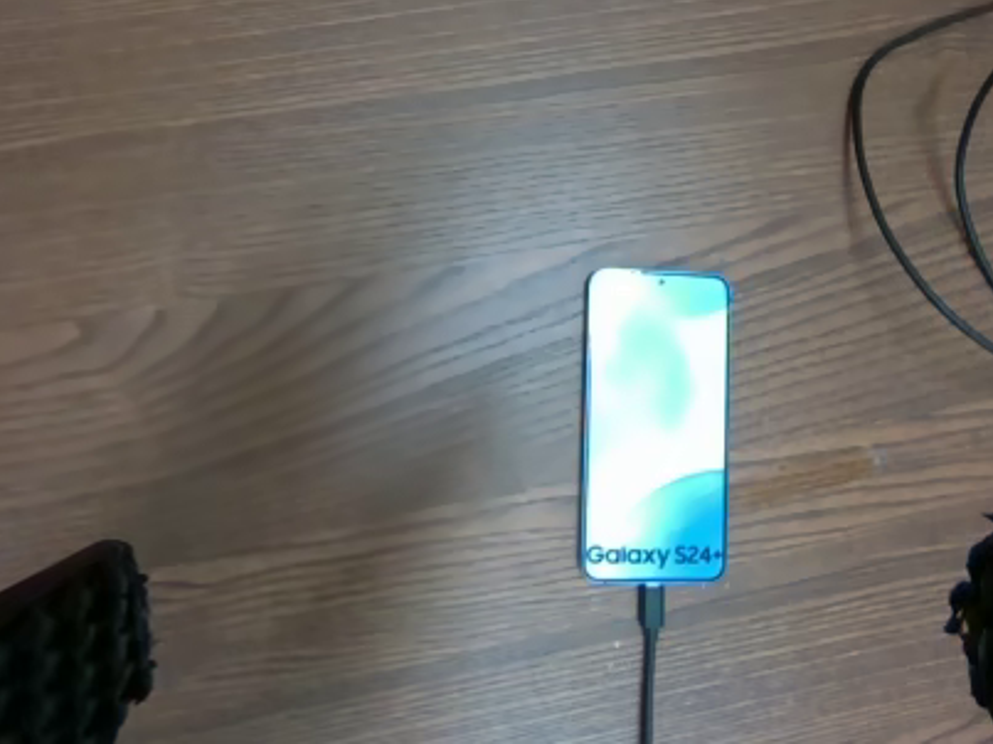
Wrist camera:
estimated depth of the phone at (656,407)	412 mm
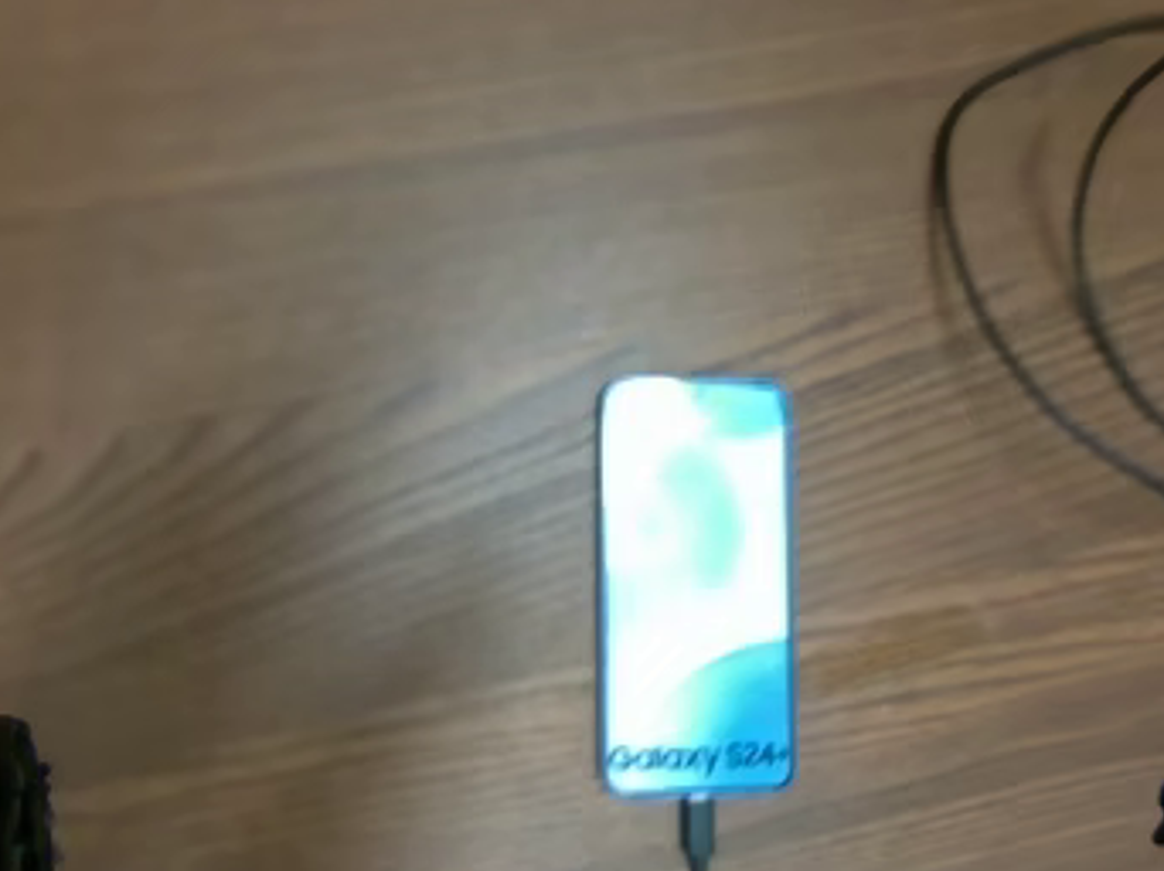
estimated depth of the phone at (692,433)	438 mm
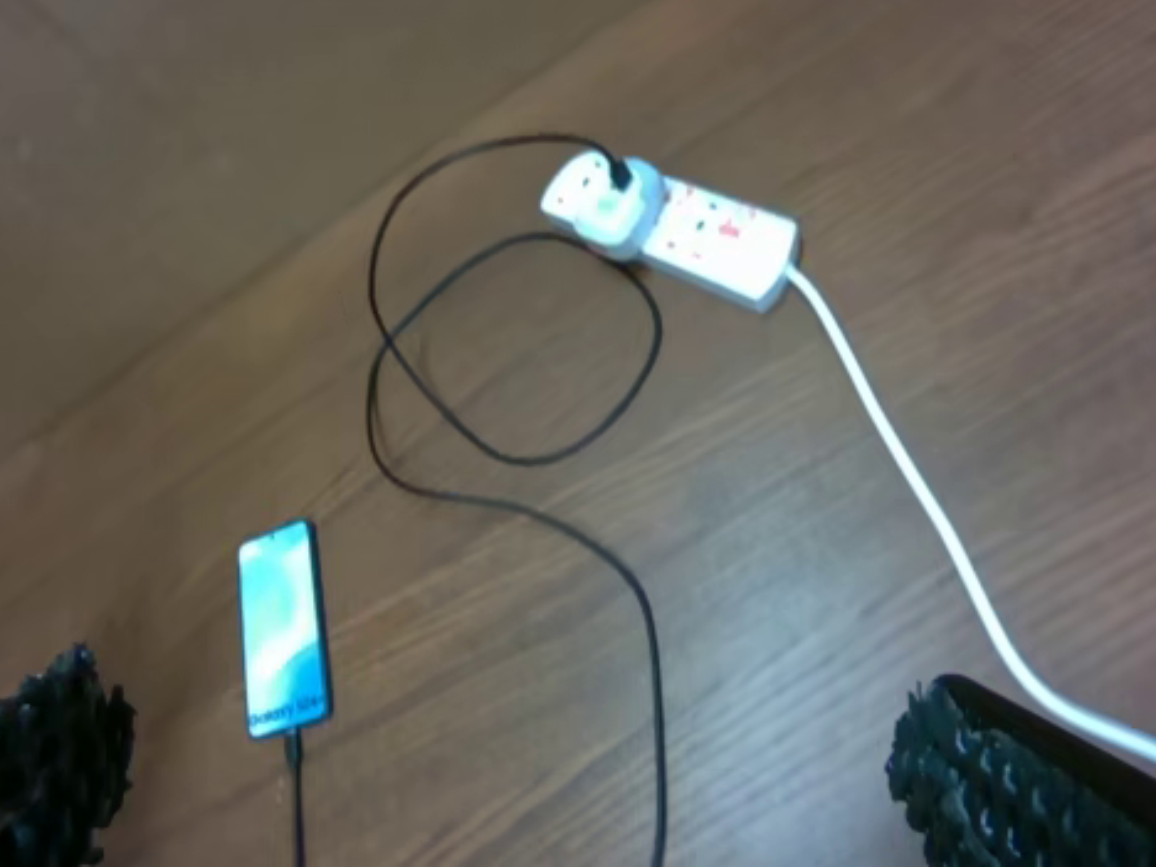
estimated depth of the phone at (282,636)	625 mm
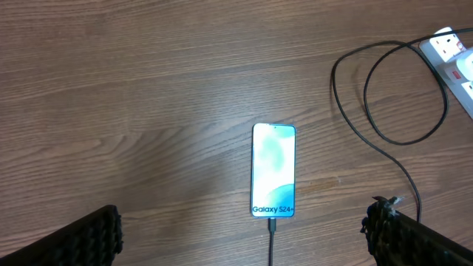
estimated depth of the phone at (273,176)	411 mm
